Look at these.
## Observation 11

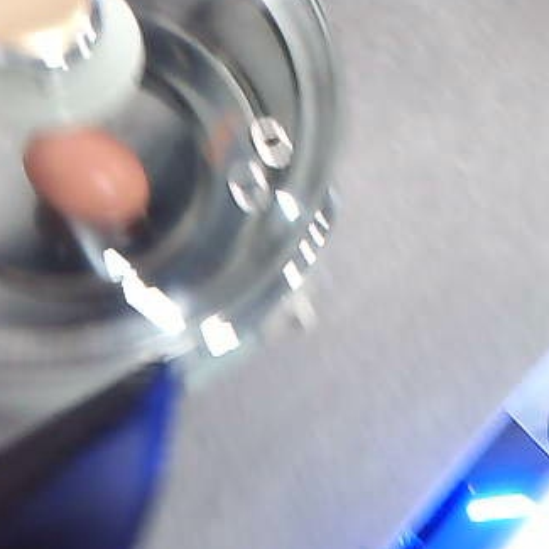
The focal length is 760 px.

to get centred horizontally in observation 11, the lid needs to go right.
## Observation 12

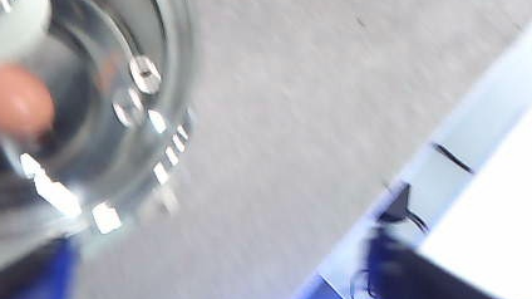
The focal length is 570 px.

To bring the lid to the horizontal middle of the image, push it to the right.
